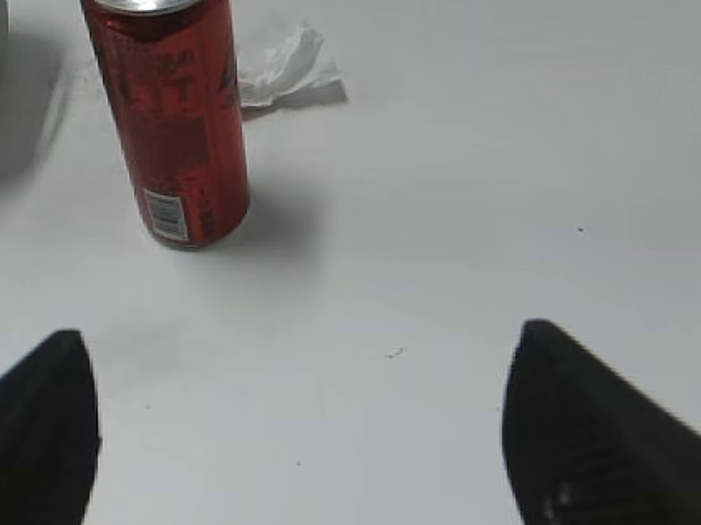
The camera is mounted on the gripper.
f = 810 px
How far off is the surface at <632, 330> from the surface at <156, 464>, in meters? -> 0.216 meters
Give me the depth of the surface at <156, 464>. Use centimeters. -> 33.5 centimeters
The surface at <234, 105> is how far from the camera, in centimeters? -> 34.8 centimeters
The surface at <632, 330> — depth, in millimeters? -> 375 millimeters
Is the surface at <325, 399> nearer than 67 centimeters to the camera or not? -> yep
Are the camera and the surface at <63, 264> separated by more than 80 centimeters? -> nope
